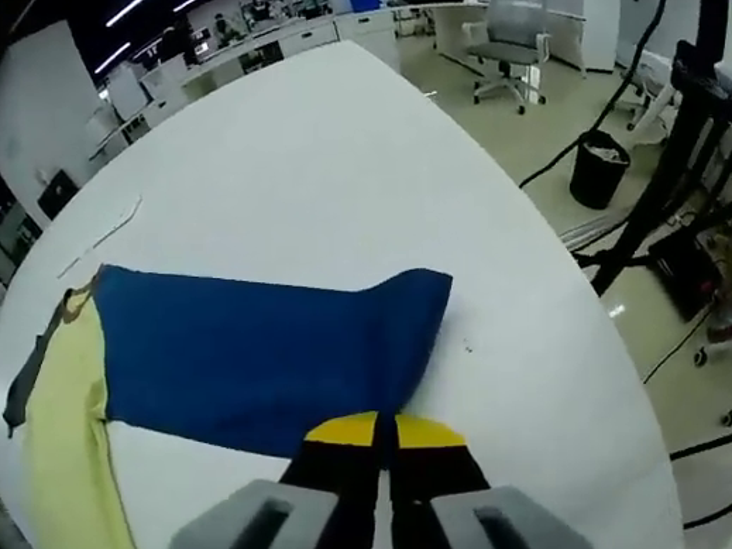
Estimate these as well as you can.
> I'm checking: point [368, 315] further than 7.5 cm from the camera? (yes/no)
Yes
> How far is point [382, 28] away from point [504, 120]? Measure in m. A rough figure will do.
1.10 m
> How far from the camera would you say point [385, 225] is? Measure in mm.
229 mm
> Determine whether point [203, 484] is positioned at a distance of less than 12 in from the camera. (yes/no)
Yes
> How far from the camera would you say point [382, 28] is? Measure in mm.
1606 mm
